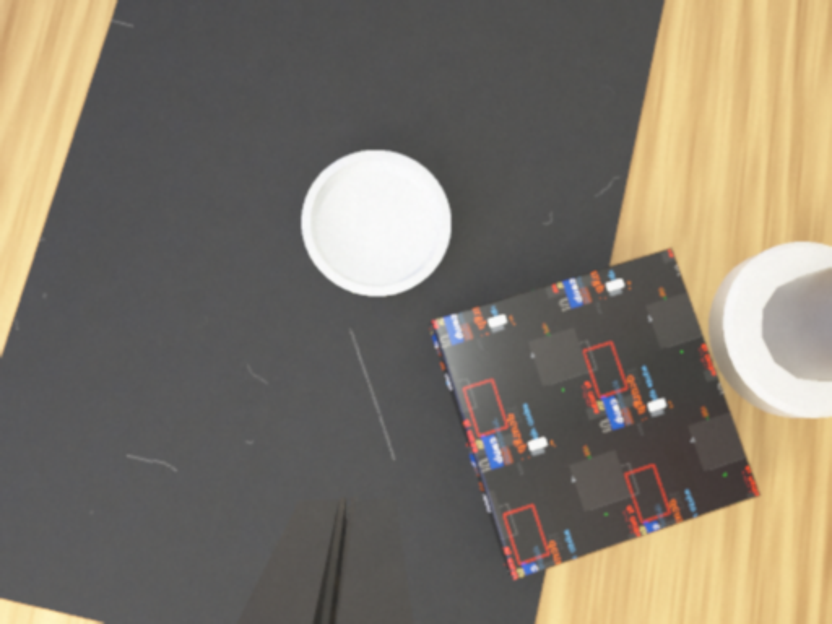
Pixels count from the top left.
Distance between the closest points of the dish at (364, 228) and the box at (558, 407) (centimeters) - 2.0 cm
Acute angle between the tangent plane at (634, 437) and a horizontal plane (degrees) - 0°
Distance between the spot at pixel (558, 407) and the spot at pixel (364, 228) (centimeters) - 13.3 cm
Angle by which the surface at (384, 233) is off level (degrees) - 0°
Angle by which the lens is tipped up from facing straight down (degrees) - 9°
